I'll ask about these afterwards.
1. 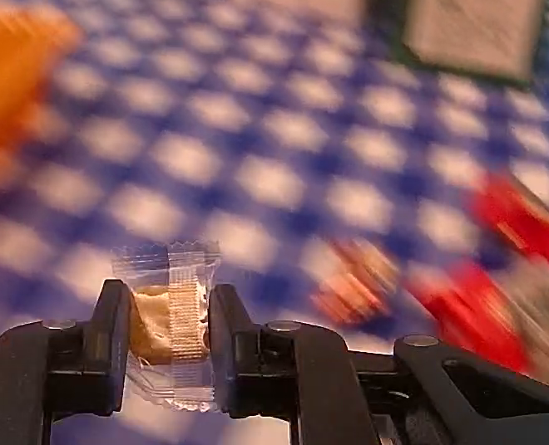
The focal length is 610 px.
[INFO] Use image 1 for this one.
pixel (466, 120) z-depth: 0.441 m
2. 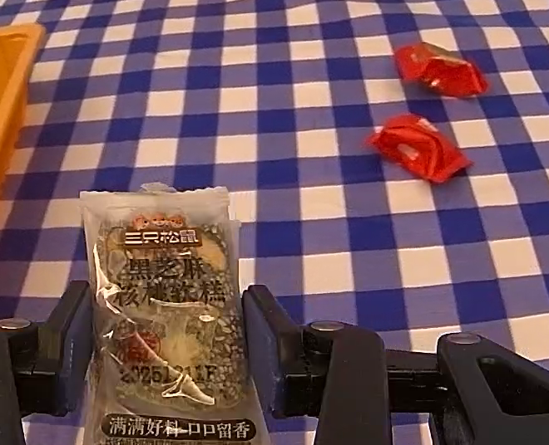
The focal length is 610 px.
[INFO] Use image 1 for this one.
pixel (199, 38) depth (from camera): 0.516 m
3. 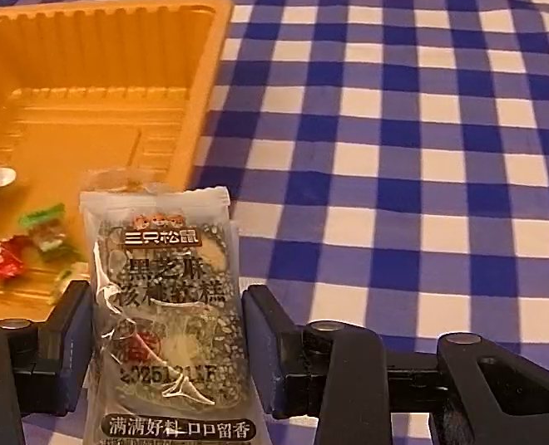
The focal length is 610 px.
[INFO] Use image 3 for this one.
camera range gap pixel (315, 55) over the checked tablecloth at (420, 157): 0.069 m
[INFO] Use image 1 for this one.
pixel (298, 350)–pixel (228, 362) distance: 0.014 m
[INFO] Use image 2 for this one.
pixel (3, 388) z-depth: 0.075 m
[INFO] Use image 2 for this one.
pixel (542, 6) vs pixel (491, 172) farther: pixel (542, 6)
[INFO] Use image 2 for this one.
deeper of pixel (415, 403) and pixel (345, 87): pixel (345, 87)
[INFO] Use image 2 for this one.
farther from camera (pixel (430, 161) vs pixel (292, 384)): pixel (430, 161)
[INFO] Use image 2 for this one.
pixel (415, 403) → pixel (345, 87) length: 0.397 m
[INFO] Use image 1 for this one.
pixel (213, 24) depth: 0.542 m
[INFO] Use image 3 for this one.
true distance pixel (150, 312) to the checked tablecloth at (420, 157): 0.292 m
